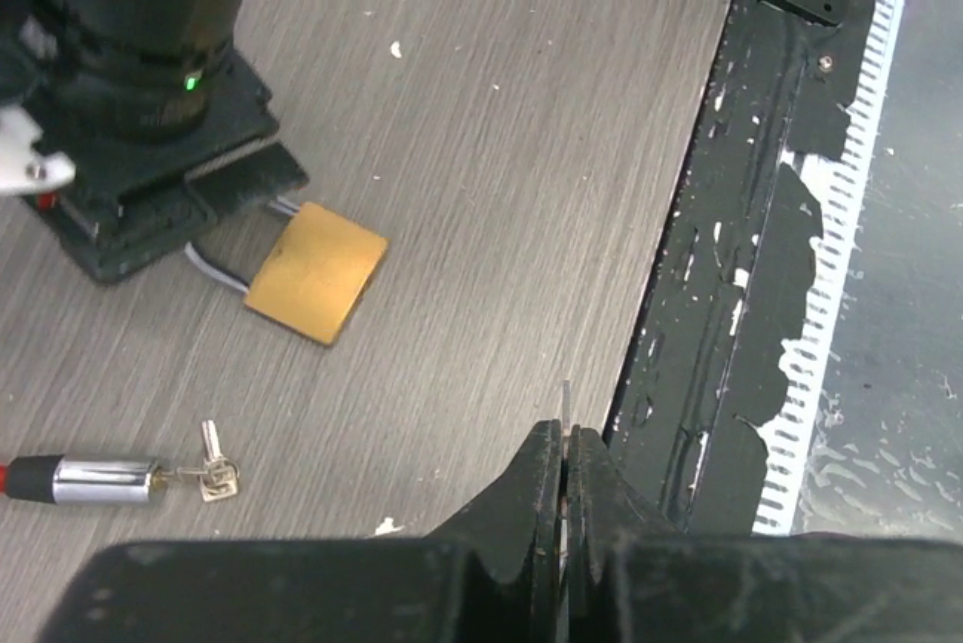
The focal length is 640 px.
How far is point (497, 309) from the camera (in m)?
0.38
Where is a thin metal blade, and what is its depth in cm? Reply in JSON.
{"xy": [566, 398], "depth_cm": 37.8}
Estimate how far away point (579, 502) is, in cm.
9.6
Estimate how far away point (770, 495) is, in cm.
39.5
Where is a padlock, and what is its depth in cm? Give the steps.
Location: (315, 271)
Opposite edges: (285, 325), (346, 220)
Apparent span = sqrt((346 - 285)**2 + (325 - 220)**2) = 121 px
Physical span ~ 6.5 cm
Depth = focal length * physical span / apparent span = 640 * 6.5 / 121 = 34.4 cm
